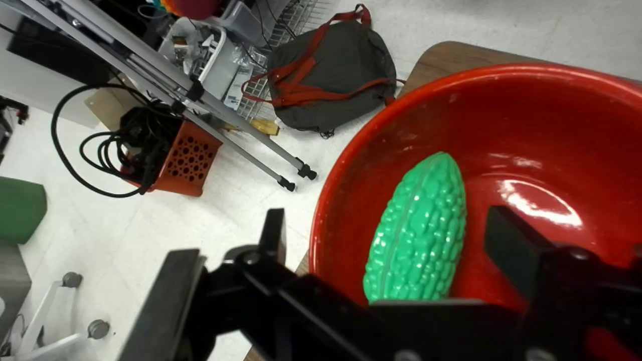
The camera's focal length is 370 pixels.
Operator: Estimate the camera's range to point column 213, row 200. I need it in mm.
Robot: about 1335 millimetres
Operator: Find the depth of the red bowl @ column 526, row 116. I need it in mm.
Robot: about 187 millimetres
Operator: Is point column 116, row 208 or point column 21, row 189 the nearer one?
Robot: point column 116, row 208
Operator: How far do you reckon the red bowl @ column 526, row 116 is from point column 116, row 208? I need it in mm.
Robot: about 1794 millimetres
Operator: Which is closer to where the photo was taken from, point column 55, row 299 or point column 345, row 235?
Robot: point column 345, row 235
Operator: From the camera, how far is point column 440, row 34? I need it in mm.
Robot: about 1059 millimetres
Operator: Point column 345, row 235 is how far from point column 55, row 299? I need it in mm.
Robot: about 2050 millimetres
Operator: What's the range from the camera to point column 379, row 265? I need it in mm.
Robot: about 188 millimetres
